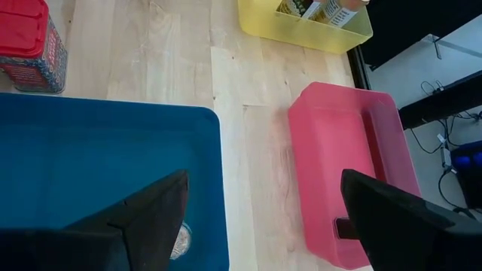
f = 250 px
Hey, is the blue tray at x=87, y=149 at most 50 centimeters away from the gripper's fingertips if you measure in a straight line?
Yes
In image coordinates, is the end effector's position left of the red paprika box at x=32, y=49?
No
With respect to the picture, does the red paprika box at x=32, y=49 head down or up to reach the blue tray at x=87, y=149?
Down
